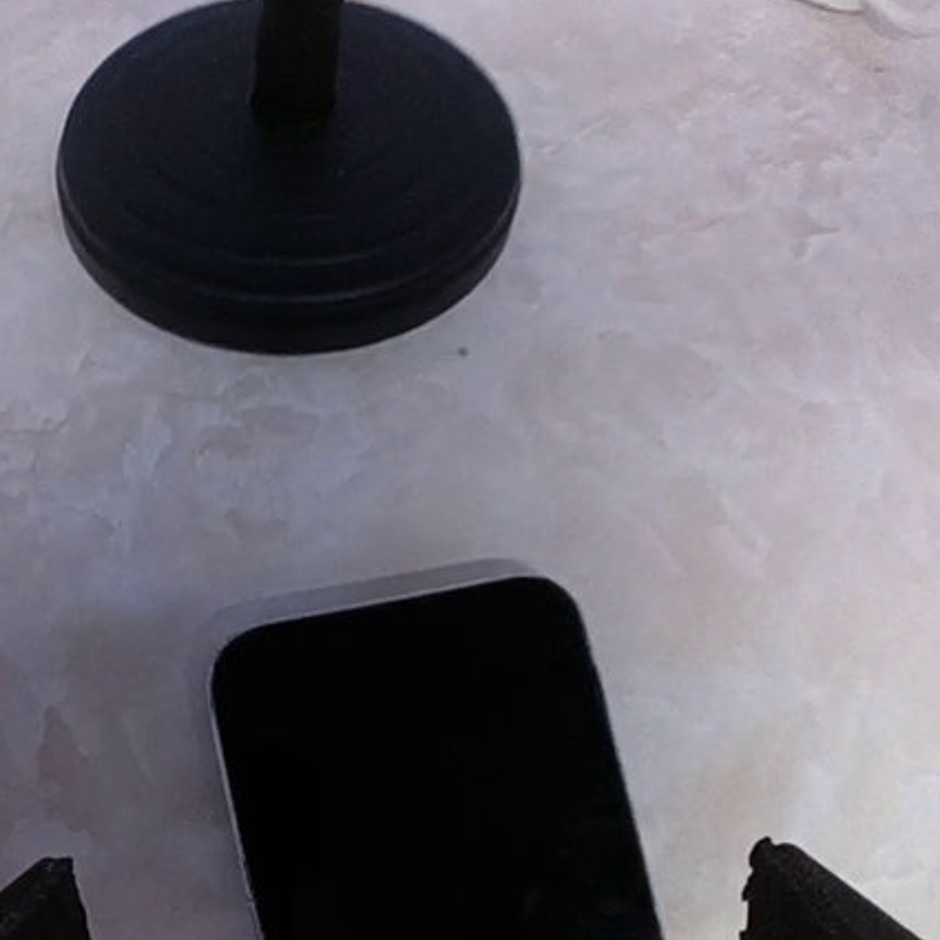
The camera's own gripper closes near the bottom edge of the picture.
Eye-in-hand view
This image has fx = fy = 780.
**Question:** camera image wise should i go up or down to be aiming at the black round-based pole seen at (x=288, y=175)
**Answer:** Up.

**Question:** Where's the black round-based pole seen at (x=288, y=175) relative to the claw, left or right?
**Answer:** Left.

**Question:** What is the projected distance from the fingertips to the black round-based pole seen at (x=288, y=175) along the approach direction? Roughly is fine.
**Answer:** 11 centimetres.

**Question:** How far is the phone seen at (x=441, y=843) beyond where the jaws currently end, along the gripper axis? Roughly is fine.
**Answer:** 3 centimetres.

